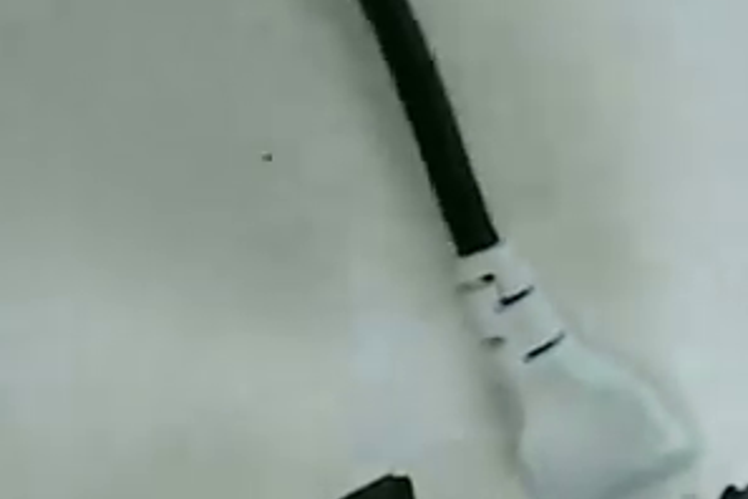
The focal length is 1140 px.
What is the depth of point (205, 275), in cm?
14.0
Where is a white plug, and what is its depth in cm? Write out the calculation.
Pixel: (605, 452)
Endpoints: (517, 450), (664, 402)
Span in pixels = sqrt((664 - 517)^2 + (450 - 402)^2) = 155 px
Actual span ≈ 2.0 cm
Depth = focal length * actual span / span in pixels = 1140 * 2.0 / 155 = 14.7 cm
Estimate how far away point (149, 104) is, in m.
0.13
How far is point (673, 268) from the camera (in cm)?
13.9
